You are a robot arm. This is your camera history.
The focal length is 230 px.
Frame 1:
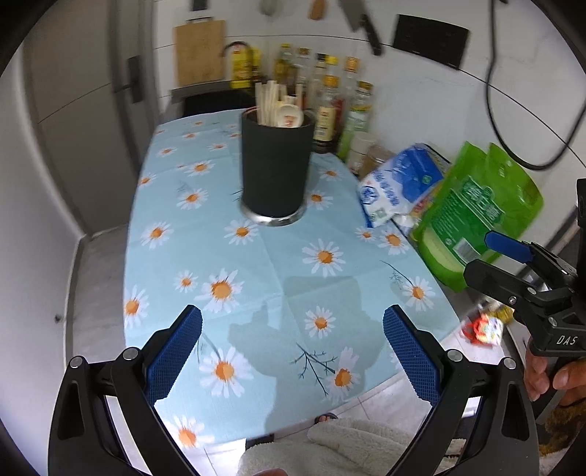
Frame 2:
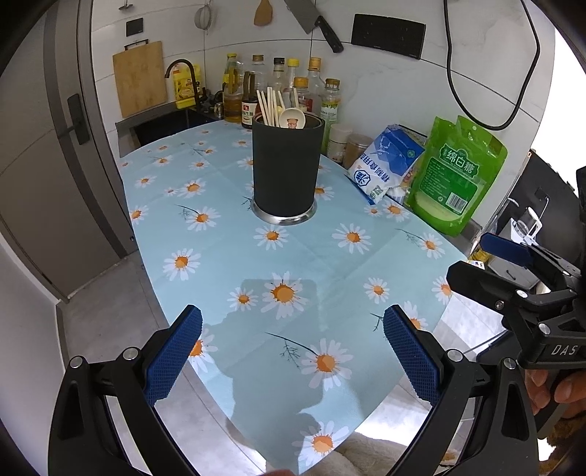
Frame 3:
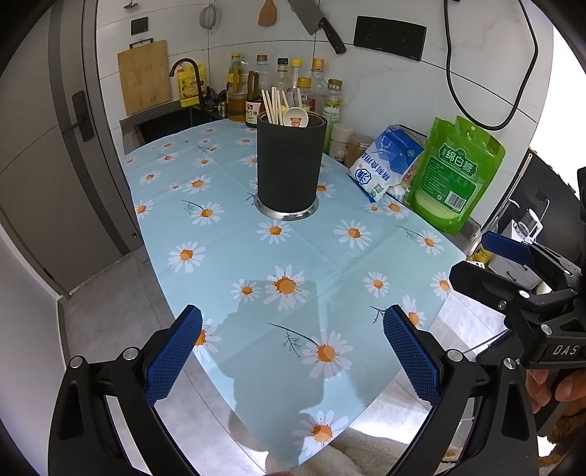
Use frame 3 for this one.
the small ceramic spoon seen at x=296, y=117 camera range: 33.5 centimeters
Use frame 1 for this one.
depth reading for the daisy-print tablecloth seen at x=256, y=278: 29.9 centimeters
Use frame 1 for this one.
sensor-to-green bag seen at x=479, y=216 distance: 24.5 centimeters
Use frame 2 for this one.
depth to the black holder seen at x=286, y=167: 30.5 centimeters
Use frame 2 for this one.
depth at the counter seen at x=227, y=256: 32.5 centimeters
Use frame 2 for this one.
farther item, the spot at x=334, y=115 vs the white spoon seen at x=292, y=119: the spot at x=334, y=115
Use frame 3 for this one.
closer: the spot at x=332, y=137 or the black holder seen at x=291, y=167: the black holder seen at x=291, y=167
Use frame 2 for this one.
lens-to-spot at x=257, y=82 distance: 56.2 centimeters
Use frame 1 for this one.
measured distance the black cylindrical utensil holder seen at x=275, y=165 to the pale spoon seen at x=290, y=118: 9.1 centimeters
